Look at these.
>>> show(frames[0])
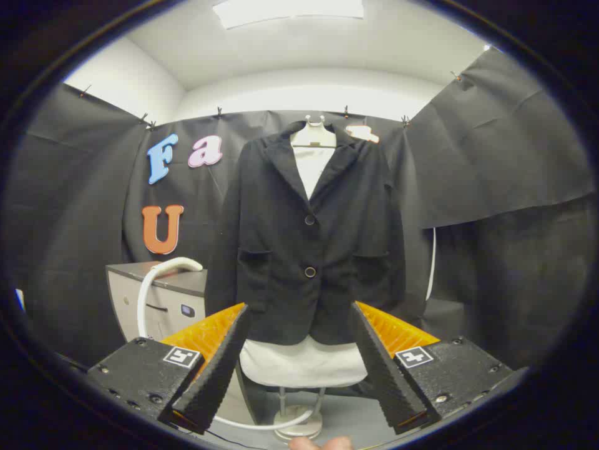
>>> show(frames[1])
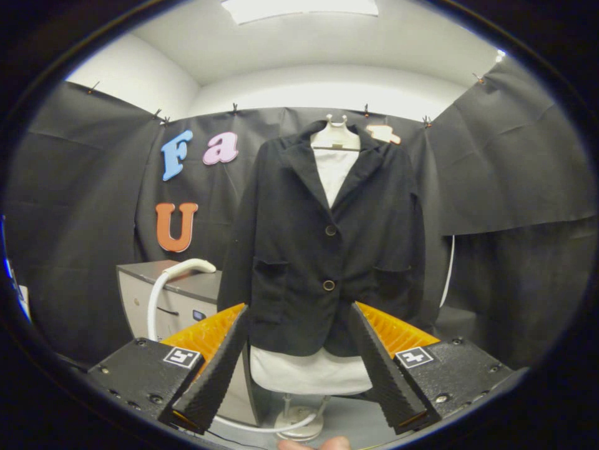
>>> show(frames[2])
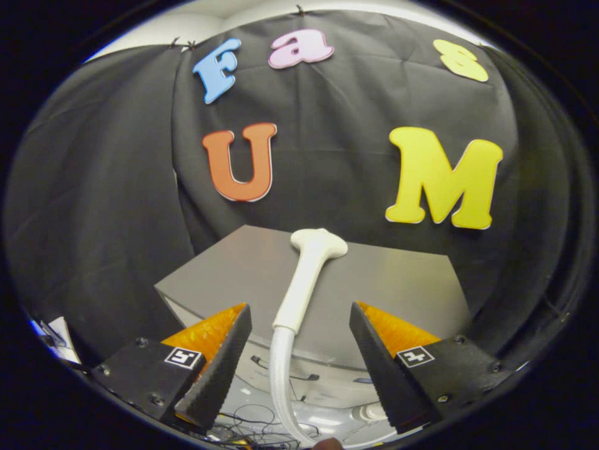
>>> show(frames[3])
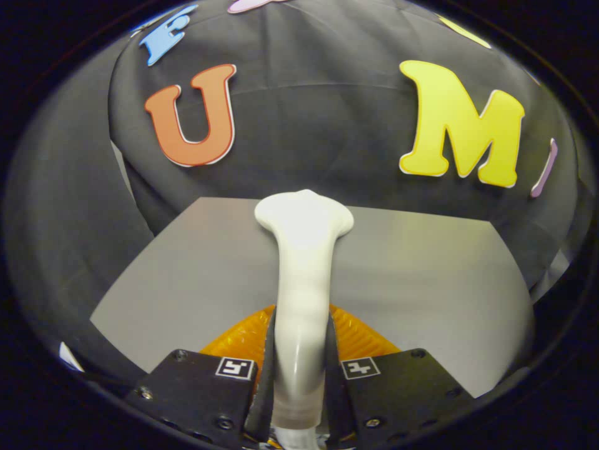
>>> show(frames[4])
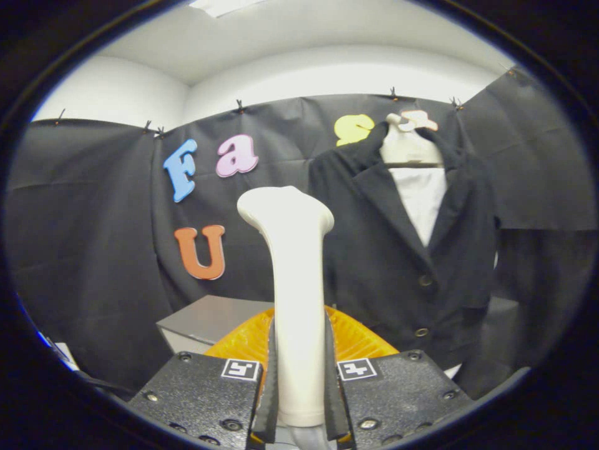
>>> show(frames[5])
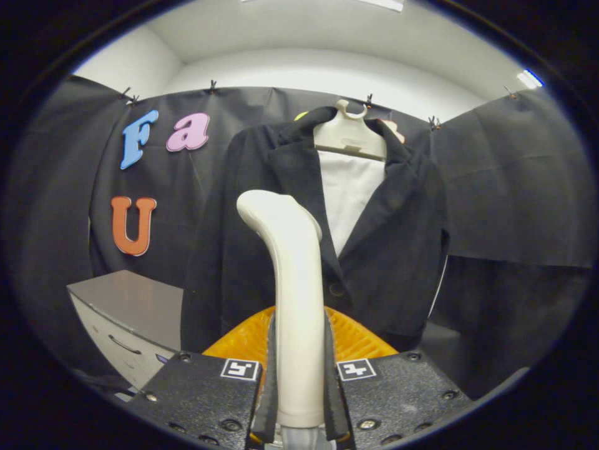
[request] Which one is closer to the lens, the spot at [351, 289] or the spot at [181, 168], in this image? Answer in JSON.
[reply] {"answer": "spot at [351, 289]"}
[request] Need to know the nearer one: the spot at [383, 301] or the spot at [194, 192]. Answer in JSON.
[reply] {"answer": "spot at [383, 301]"}
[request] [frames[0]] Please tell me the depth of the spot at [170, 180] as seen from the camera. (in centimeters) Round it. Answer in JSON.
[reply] {"answer_cm": 95}
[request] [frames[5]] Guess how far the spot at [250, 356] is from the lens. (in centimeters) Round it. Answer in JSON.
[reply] {"answer_cm": 7}
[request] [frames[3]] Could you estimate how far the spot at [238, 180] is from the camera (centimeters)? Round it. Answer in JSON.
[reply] {"answer_cm": 47}
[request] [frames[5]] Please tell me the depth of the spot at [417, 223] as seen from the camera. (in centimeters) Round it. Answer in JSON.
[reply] {"answer_cm": 29}
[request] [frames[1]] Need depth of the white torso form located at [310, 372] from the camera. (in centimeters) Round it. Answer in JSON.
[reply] {"answer_cm": 33}
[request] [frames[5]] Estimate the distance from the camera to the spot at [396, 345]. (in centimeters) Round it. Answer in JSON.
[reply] {"answer_cm": 24}
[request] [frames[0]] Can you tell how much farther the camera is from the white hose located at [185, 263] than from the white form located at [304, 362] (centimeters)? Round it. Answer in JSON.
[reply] {"answer_cm": 27}
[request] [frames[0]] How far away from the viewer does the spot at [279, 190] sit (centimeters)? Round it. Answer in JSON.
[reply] {"answer_cm": 45}
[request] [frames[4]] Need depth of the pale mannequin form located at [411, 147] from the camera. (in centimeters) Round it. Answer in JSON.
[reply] {"answer_cm": 33}
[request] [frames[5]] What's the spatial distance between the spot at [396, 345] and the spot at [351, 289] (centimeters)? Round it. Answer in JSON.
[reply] {"answer_cm": 15}
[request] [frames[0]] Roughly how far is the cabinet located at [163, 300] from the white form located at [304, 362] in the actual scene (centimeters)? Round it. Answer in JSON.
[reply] {"answer_cm": 40}
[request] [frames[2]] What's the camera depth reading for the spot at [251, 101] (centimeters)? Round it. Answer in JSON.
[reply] {"answer_cm": 52}
